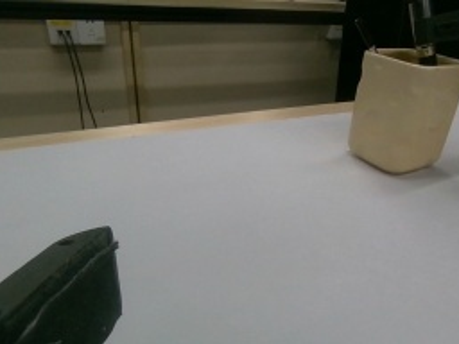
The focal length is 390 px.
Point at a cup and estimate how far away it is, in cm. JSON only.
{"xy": [409, 92], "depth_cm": 35.0}
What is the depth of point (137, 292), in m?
0.23
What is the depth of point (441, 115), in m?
0.38
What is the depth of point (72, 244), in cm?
8.0
